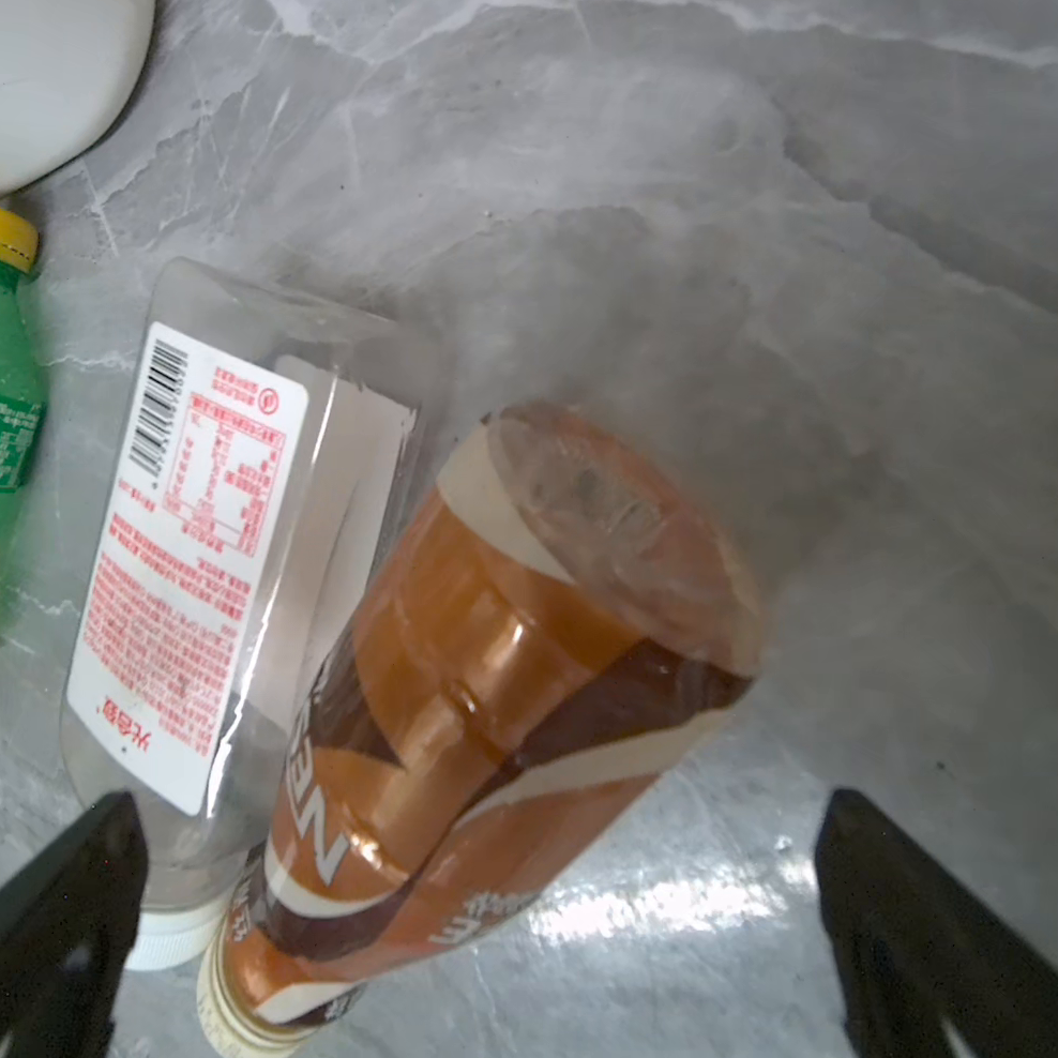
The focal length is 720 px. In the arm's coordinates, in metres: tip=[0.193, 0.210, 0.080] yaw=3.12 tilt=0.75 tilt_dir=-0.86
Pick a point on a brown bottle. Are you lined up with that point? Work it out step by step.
Brown bottle: at (504, 673)
Where the gripper would land if it went straight down: (504, 802)
Offset right in the picture: about 0.004 m
Offset up in the picture: about 0.019 m
Picture right, in the arm's axes = (cos(yaw), sin(yaw)) = (cos(3.12), sin(3.12)) = (-1.000, 0.022)
Picture up, in the arm's axes = (-sin(yaw), cos(yaw)) = (-0.022, -1.000)
Move = offset right * picture right + offset up * picture up = 0.004 * (-1.000, 0.022) + 0.019 * (-0.022, -1.000) = (-0.004, -0.019) m
Target = tip + move = (0.193, 0.210) + (-0.004, -0.019) = (0.189, 0.191) m
Distance to move = sqrt((-0.004)^2 + (-0.019)^2) = 0.019 m
Lined up (within 0.02 m)? 0.019 < 0.02, so yes
